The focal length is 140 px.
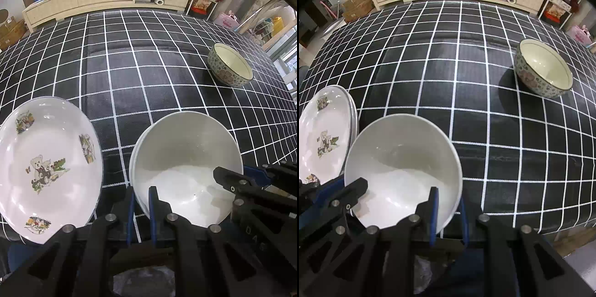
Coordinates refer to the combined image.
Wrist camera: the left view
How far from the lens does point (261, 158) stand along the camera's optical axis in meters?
0.236

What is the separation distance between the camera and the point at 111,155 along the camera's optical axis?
185 mm

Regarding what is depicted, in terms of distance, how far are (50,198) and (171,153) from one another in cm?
17.5

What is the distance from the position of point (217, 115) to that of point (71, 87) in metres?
0.261

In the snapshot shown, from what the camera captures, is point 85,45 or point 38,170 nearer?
point 38,170

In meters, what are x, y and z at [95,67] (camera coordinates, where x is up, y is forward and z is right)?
(0.149, 0.210, -0.093)

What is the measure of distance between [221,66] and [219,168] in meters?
0.192

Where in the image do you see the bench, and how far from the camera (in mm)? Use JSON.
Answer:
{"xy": [139, 69], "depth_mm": 222}

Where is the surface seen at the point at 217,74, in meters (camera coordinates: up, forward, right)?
(0.147, 0.223, 0.137)

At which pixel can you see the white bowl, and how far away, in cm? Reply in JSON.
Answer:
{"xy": [184, 169], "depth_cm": 17.5}

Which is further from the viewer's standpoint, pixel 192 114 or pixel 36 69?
pixel 36 69

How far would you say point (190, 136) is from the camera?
0.162 meters

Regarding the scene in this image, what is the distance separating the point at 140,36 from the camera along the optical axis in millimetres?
246

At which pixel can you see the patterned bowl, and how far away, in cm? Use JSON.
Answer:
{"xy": [230, 65], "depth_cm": 24.3}

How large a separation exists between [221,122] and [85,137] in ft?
0.738

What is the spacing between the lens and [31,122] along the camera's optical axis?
0.486 feet

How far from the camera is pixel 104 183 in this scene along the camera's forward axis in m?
0.176

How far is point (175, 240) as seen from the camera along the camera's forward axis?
6.1cm

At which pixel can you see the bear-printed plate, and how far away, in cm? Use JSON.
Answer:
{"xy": [45, 169], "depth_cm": 15.6}

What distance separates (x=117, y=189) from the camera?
0.178 meters

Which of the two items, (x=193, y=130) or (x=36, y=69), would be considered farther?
(x=36, y=69)
